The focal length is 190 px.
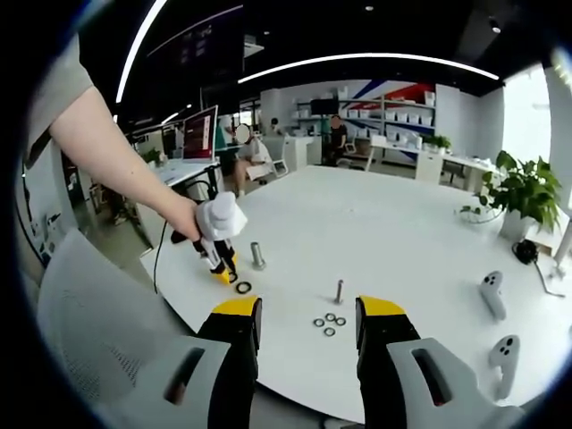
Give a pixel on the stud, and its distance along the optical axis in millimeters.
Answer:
(257,256), 399 millimeters

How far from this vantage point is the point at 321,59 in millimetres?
3126

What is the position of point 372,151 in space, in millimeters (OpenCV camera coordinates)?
(1191, -1074, 2890)

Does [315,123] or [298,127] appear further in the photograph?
[298,127]

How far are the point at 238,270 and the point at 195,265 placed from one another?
0.412 feet

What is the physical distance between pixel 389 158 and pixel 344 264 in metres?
5.33

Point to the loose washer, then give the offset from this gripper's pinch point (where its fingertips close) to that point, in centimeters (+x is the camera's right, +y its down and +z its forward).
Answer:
(244, 288), offset (-12.9, 9.5, 23.4)

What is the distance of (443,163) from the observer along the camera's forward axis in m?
2.90

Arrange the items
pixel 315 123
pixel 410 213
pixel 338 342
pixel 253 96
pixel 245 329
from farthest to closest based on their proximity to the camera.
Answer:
pixel 253 96 → pixel 315 123 → pixel 410 213 → pixel 338 342 → pixel 245 329

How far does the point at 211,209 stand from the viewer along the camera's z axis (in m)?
0.27

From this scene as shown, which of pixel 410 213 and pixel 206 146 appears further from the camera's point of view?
pixel 206 146

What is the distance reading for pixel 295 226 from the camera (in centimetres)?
57.8

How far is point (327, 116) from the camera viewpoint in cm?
415.2

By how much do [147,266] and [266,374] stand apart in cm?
45.0

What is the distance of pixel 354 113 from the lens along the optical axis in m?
4.90

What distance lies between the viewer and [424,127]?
12.792 feet

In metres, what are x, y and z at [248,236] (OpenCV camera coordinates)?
(-0.152, 0.060, 0.537)

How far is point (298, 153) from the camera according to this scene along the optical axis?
11.974 ft

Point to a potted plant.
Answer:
(523,192)
